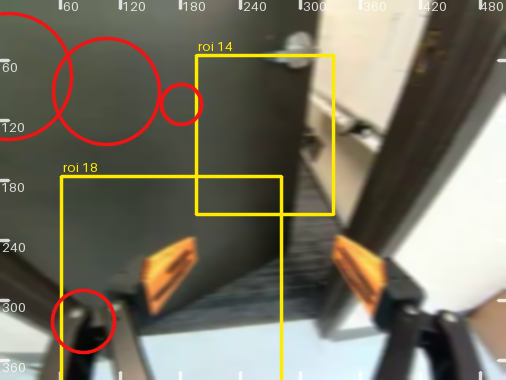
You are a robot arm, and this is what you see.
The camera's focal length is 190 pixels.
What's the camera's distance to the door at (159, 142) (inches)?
19.2 inches

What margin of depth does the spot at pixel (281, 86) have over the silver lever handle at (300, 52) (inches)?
3.5 inches

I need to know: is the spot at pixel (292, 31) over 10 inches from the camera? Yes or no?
yes

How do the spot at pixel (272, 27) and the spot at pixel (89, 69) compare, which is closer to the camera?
the spot at pixel (89, 69)

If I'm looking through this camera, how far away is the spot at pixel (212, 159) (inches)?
23.2 inches

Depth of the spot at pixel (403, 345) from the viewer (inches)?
3.3 inches

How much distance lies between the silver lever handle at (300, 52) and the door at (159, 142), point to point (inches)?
17.0 inches

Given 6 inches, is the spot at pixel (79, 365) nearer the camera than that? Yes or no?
yes

